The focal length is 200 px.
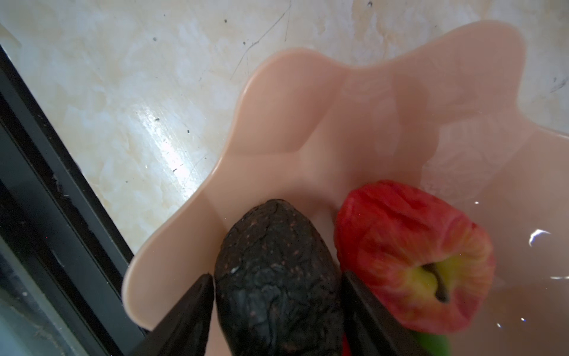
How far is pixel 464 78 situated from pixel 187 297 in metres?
0.154

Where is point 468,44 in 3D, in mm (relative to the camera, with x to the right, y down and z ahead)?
(83, -50, 86)

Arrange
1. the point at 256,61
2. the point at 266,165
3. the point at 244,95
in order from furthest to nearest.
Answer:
the point at 256,61 > the point at 266,165 > the point at 244,95

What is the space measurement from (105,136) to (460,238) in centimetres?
20.6

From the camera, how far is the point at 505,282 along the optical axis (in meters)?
0.134

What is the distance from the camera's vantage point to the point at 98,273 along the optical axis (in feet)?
0.463

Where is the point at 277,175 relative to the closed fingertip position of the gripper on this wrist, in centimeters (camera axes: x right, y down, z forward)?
(0.2, -4.7, 2.4)

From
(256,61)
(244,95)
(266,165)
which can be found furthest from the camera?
(256,61)

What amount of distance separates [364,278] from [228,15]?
16.8 cm

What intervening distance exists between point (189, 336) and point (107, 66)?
0.508 feet

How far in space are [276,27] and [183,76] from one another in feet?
0.234

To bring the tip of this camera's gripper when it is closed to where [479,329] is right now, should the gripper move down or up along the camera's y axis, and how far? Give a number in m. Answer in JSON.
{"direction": "down", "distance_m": 0.054}

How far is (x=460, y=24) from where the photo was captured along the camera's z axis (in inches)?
5.90

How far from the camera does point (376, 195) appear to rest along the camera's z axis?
111 millimetres

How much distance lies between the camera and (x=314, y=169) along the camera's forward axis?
13.2 centimetres

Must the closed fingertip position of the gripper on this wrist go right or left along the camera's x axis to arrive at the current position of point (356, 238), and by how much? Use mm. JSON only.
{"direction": "right", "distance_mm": 43}

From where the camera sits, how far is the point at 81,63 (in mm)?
129

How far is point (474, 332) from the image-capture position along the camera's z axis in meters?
0.140

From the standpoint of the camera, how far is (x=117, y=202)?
139 millimetres

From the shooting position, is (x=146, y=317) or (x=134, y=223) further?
(x=134, y=223)

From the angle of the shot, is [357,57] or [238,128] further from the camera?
[357,57]

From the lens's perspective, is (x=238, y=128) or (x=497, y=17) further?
(x=497, y=17)

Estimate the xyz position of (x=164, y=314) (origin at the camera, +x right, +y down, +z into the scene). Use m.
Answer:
(-0.049, 0.060, 0.088)

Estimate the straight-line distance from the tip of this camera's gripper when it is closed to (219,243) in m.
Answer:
0.033

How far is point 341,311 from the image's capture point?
3.09 inches

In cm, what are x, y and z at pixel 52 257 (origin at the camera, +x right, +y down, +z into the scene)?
(-15.5, 5.8, 13.8)

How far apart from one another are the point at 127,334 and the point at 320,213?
16.5cm
